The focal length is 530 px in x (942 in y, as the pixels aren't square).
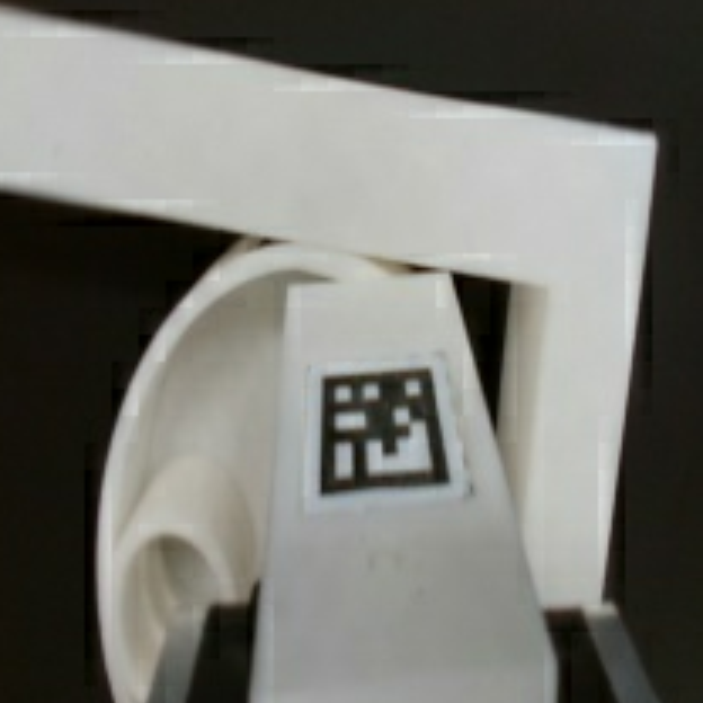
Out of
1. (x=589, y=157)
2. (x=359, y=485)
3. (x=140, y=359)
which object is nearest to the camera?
(x=359, y=485)

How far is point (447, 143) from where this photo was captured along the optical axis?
112 mm

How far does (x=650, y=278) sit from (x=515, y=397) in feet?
0.150

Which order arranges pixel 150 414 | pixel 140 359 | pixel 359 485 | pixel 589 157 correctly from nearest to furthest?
pixel 359 485 → pixel 589 157 → pixel 150 414 → pixel 140 359

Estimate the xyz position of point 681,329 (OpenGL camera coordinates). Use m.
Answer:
(0.090, 0.003, -0.145)

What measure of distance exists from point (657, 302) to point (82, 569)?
17.2 centimetres

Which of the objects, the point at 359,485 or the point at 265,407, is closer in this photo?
the point at 359,485

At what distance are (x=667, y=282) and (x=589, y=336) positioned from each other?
0.141ft

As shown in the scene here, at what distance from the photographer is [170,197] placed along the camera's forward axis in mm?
116

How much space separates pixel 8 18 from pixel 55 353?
0.194 ft

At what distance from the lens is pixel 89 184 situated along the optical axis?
0.116 meters

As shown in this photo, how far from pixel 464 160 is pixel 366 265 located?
0.024 meters

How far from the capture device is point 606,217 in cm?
11.3

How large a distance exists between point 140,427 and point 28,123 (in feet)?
0.144

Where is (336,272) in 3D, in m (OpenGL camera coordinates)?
(-0.003, 0.010, -0.117)

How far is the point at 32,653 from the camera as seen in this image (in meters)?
0.170

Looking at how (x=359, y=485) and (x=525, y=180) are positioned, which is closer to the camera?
(x=359, y=485)

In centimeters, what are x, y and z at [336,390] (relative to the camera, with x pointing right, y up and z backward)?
(-0.3, -0.4, -8.8)

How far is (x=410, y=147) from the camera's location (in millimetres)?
112

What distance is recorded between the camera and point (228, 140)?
0.372ft

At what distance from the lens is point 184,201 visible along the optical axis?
0.116 metres

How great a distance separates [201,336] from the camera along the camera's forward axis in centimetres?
13.8

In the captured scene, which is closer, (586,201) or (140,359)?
(586,201)
